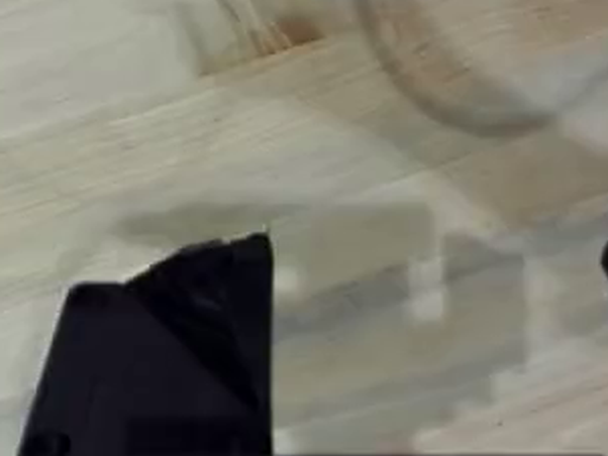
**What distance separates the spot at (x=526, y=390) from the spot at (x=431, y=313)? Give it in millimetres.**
68 millimetres

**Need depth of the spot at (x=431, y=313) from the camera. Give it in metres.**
0.423 metres

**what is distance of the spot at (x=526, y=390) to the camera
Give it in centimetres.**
42.5 centimetres

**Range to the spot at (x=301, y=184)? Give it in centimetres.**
42.0 centimetres

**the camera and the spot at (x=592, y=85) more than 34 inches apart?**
no

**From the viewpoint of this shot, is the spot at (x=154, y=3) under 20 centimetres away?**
no

